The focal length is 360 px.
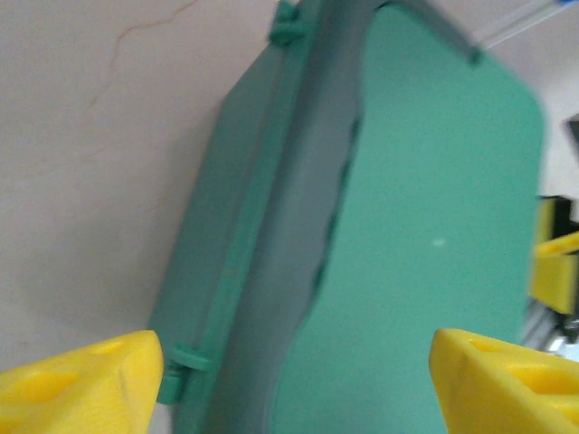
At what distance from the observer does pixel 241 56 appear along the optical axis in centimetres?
27.6

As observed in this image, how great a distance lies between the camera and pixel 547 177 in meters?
0.488

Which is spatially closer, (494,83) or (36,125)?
(494,83)

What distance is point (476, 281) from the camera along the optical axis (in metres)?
0.156

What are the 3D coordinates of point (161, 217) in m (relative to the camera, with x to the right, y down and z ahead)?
(-0.088, 0.001, 0.242)

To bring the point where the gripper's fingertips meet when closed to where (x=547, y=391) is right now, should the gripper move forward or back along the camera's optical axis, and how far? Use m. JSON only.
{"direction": "back", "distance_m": 0.023}

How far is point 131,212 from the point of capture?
233 mm

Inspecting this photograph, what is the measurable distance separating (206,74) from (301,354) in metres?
0.219

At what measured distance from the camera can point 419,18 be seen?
14.7 cm

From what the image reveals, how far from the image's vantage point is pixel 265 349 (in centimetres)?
11.1

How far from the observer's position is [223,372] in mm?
111

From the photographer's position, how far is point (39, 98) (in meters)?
0.212

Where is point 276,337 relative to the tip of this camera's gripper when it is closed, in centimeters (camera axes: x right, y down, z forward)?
(-0.6, 0.3, 1.8)

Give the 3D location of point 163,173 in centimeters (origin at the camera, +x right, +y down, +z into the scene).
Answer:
(-8.7, -3.0, 24.4)

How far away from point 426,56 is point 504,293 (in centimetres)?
11.3

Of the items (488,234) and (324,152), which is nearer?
(324,152)

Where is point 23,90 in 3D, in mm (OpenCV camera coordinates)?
(-157, -74, 208)

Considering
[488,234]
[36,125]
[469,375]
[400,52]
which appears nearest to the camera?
[469,375]

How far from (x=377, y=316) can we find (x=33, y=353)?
20.0 centimetres

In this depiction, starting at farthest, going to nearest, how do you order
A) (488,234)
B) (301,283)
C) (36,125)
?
(36,125)
(488,234)
(301,283)

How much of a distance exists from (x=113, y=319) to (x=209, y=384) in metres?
0.143

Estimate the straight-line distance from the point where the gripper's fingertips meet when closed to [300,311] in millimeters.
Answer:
22

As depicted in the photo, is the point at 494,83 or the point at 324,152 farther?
the point at 494,83

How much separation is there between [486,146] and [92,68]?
23.5 centimetres

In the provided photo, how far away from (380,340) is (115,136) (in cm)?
20.4

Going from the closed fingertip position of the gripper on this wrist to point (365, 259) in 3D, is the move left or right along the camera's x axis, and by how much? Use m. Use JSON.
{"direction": "right", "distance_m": 0.025}

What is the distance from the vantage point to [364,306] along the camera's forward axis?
126mm
